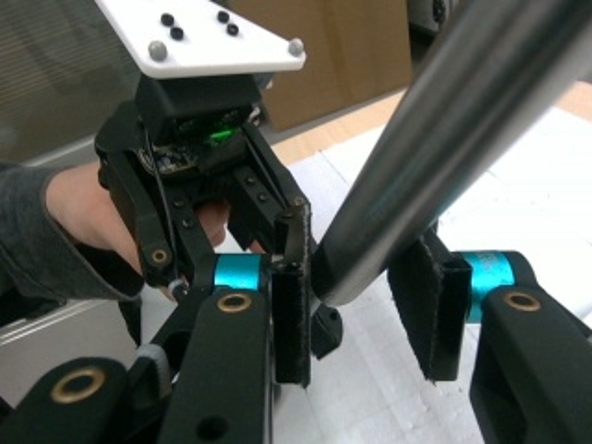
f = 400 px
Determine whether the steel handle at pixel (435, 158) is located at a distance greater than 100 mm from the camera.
No.
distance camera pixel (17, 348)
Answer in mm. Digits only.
1372
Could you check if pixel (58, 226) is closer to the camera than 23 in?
Yes.
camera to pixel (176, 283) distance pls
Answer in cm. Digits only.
15.7
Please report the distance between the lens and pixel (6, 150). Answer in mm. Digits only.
2370
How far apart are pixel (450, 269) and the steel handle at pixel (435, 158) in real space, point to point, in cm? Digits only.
2.3
